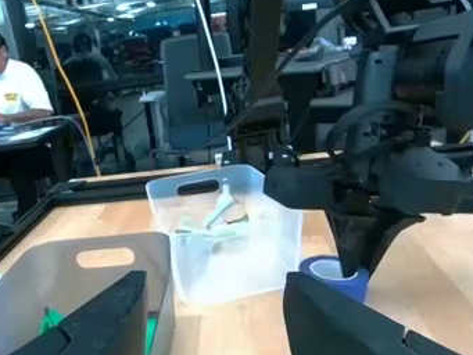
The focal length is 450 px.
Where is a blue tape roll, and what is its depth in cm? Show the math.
Pixel: (322, 268)
Edges: (308, 259), (367, 288)
Apparent span = √((367 − 308)² + (288 − 259)²) = 66 px
Physical span ≈ 5.9 cm
Distance = focal length × physical span / apparent span = 450 × 5.9 / 66 = 40.2 cm
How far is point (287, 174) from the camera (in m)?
0.392
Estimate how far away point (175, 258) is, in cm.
43.0
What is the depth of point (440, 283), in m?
0.426
